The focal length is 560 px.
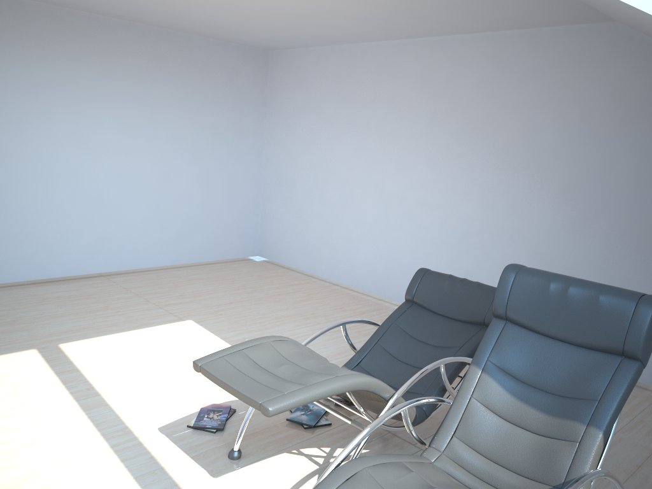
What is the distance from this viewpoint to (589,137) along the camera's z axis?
4823 mm

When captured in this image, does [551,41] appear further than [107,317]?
No

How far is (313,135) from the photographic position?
7.28m

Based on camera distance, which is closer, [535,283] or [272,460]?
[535,283]

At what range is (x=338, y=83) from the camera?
6.89 m

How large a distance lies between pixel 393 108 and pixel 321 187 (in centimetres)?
145

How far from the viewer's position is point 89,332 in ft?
16.1

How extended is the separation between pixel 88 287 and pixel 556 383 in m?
5.17

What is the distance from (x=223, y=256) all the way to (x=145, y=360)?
3.55 m

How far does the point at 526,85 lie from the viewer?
519 cm

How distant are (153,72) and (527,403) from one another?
18.9 feet

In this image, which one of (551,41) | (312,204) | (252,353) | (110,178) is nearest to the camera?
(252,353)

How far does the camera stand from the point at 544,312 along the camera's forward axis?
2728 millimetres

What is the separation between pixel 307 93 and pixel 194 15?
6.33 feet

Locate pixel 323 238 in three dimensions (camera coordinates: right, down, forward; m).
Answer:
(-0.03, -0.08, 7.28)

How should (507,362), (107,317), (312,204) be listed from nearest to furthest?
1. (507,362)
2. (107,317)
3. (312,204)

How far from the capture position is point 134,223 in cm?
687

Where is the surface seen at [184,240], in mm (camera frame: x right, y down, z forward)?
(-1858, -46, 7403)

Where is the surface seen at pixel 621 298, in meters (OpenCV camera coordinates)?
(1.31, 0.24, 2.51)

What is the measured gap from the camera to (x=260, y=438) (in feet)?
11.2

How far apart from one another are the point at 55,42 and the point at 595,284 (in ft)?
18.7

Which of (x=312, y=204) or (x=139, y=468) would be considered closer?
(x=139, y=468)

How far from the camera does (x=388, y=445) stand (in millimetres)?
3462
